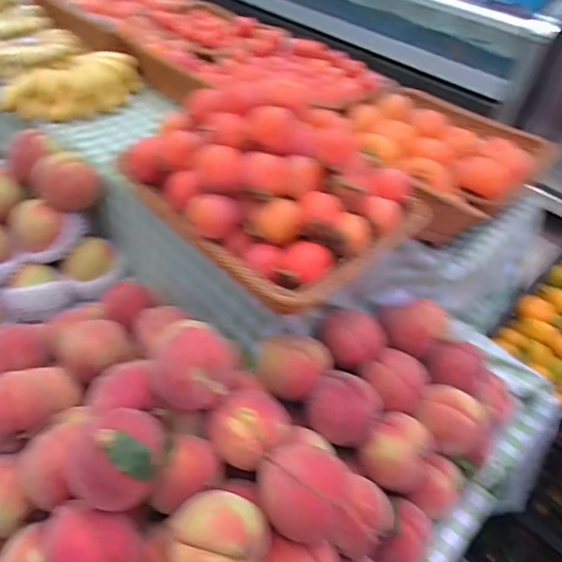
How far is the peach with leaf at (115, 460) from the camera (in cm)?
38.2
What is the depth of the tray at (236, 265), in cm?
53.3
